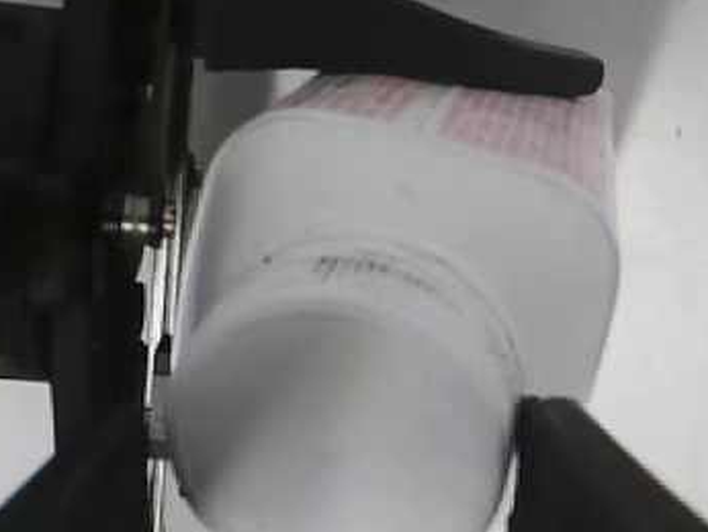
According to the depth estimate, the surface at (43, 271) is 14.5 centimeters from the camera.
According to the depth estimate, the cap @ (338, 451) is 10.9 centimeters from the camera.
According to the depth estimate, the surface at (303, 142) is 13.0 centimeters from the camera.
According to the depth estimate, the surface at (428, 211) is 12.2 centimeters from the camera.
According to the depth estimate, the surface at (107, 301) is 16.5 centimeters from the camera.
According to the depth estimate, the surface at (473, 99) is 15.6 centimeters from the camera.
